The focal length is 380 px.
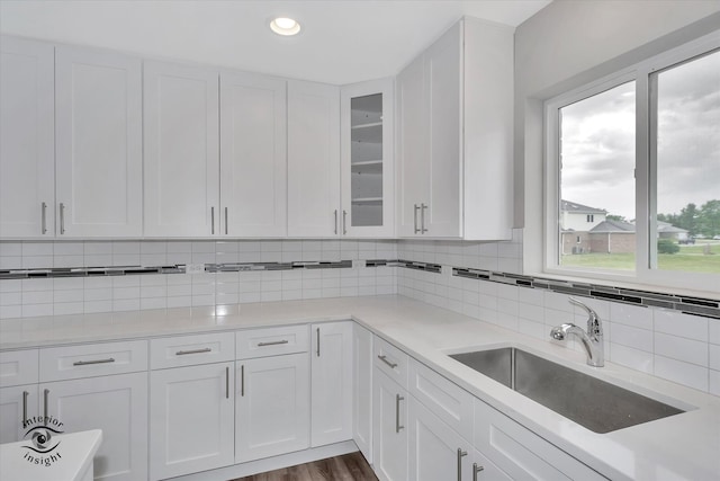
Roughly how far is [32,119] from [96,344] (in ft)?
3.78

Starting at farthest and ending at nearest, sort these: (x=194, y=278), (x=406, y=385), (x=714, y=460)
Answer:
1. (x=194, y=278)
2. (x=406, y=385)
3. (x=714, y=460)

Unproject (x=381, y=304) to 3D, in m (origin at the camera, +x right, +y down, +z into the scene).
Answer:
(0.15, 0.43, 2.56)

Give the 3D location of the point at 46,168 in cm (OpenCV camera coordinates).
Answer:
(-157, -36, 191)

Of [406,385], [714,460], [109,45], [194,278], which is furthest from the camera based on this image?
[194,278]

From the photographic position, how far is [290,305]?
2.51 meters

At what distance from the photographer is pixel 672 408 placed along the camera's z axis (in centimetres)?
113

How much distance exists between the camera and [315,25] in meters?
1.78

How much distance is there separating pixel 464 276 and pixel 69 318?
226 centimetres

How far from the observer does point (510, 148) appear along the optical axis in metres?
1.86

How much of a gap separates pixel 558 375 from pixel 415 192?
114cm

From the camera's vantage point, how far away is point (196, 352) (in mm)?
1964

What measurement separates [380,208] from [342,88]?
82 centimetres

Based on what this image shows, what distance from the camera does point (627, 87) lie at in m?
1.51

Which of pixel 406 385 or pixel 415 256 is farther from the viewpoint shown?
pixel 415 256

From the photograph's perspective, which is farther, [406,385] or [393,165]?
[393,165]

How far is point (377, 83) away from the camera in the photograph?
2.42 m

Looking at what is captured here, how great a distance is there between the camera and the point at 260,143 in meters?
2.30

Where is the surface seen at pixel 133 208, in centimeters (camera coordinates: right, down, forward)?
(-122, -17, 206)

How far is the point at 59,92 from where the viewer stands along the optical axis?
1.93m

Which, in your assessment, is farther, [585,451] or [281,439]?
[281,439]

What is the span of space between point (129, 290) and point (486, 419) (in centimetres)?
216

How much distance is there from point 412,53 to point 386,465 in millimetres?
2121
